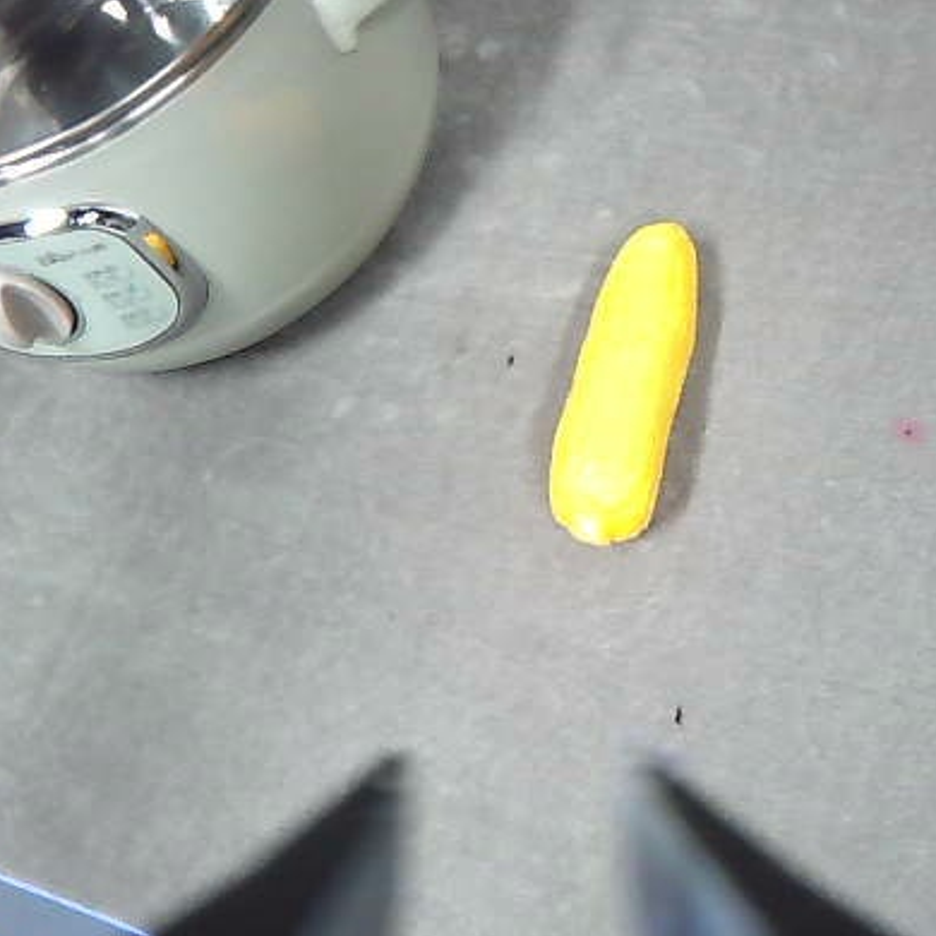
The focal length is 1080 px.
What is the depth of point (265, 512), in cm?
44.6
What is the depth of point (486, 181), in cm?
47.9
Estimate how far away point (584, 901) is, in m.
0.362
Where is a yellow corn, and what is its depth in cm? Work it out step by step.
Pixel: (639, 344)
Edge pixels: (576, 369), (681, 395)
Size in the image = √((681 - 576)² + (395 - 369)²) = 108 px
Real size ≈ 4.0 cm
Depth = focal length × real size / size in the image = 1080 × 4.0 / 108 = 40.0 cm
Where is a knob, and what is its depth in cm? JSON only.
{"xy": [25, 313], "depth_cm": 40.0}
